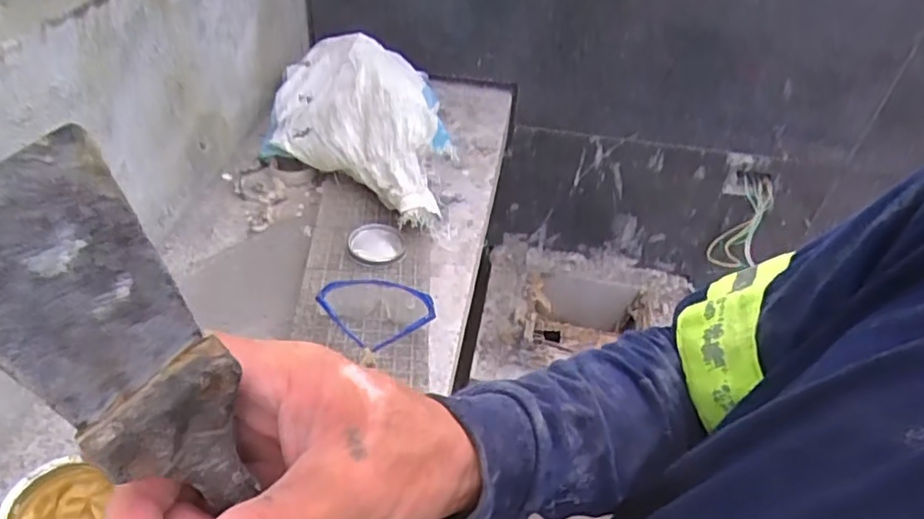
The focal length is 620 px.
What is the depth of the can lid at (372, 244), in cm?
93.0
